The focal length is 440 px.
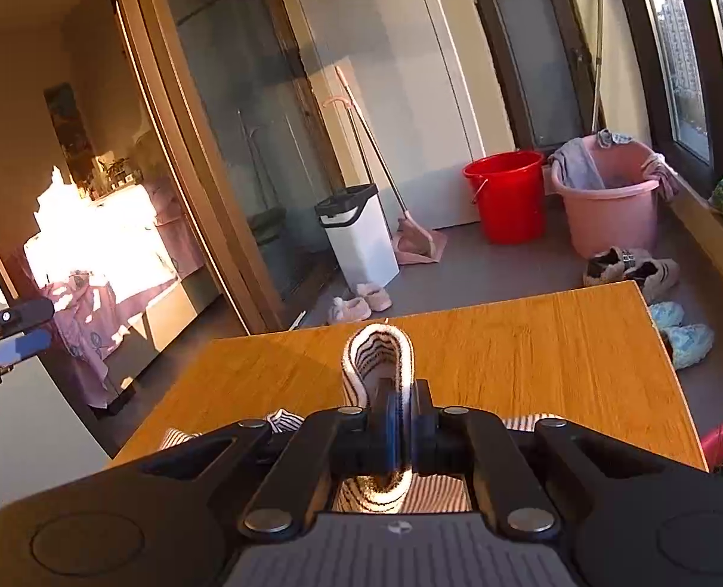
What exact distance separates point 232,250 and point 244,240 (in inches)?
2.03

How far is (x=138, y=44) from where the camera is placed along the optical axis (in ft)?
3.577

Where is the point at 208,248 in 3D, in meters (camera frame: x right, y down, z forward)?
(-0.496, -0.143, 1.377)

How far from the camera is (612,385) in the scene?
28.1cm

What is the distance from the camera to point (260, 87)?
1889mm

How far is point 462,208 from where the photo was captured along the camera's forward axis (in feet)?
6.540

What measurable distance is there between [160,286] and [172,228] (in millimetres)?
255

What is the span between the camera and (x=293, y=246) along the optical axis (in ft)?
6.304

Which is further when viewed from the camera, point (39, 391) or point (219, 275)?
point (219, 275)

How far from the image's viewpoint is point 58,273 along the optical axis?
1.283m

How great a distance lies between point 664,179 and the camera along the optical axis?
1142 mm

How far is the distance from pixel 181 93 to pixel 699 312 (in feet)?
5.273

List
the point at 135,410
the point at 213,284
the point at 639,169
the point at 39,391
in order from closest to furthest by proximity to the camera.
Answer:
1. the point at 39,391
2. the point at 639,169
3. the point at 135,410
4. the point at 213,284

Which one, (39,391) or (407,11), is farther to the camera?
(407,11)

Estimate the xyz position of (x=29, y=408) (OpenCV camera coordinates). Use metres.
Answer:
(-0.631, 0.217, 0.644)

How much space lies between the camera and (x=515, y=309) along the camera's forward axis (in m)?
0.415

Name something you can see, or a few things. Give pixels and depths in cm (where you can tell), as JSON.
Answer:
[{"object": "black-and-white striped garment", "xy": [380, 358]}, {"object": "wooden table", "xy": [544, 358], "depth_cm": 33.9}]

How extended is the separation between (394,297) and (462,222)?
2.084ft
